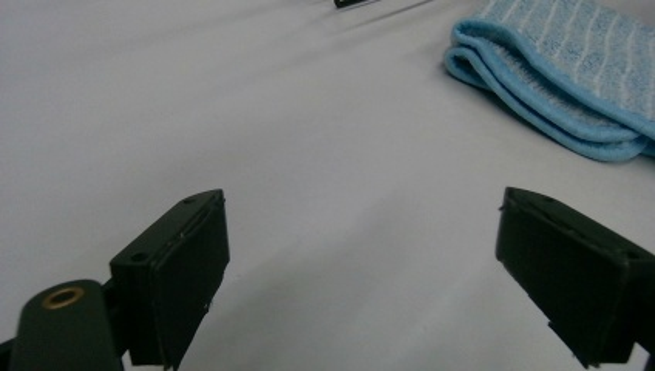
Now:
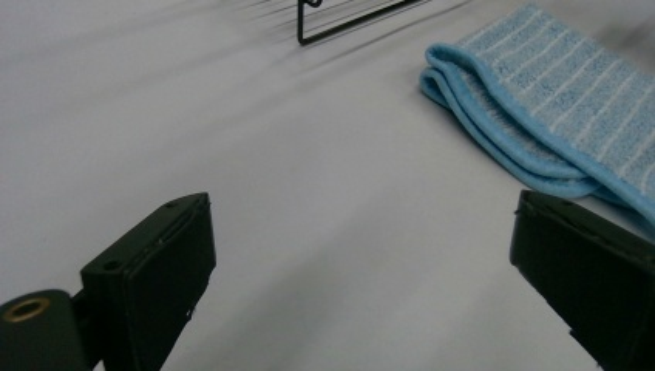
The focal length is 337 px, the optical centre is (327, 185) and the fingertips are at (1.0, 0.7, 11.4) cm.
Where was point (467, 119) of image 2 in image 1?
[509, 96]
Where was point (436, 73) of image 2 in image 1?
[467, 50]
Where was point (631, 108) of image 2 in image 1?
out of view
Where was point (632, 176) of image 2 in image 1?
out of view
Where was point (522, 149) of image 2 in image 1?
[571, 118]
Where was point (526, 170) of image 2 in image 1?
[578, 139]
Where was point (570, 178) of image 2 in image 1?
[624, 140]
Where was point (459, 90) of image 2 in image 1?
[496, 65]
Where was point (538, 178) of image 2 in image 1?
[592, 145]
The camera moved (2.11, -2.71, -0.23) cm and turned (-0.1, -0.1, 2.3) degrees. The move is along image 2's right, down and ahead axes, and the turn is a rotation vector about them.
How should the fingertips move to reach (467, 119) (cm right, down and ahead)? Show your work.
In image 1: (509, 96)
Lens distortion: small
Without the rotation = (509, 96) rotated by (0.1, 0.1, -2.3) degrees = (506, 88)
Disparity in x = 506 - 467 = 39 px
Pixels from centre = 506 - 327 = 179 px
Depth = (focal length * move right - pixels from centre * move ahead) / disparity = (337 * 2.11 - 179 * (-0.23)) / 39 = (711.07 - (-41.17)) / 39 = 752.24 / 39 = 19.3 cm
Right of the camera = (x - centre x) * depth / focal length = (467 - 327) * 19.3 / 337 = 8.0 cm
Down from the camera = (y - centre y) * depth / focal length = (119 - 185) * 19.3 / 337 = -3.8 cm
Offset = (right, down, depth) - fingertips = (8.0, -3.8, 19.3) - (1.0, 0.7, 11.4) = (7.0, -4.5, 7.9) cm
Would the fingertips close on that exact spot? no
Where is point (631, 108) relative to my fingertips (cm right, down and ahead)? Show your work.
In image 1: out of view, so can't triangulate
Depth ≈ 21.4 cm
Right of the camera ≈ 19.5 cm
Down from the camera ≈ -4.9 cm
Offset = (right, down, depth) - fingertips = (19.5, -4.9, 21.4) - (1.0, 0.7, 11.4) = (18.5, -5.6, 10.0) cm
Would the fingertips close on that exact spot? no
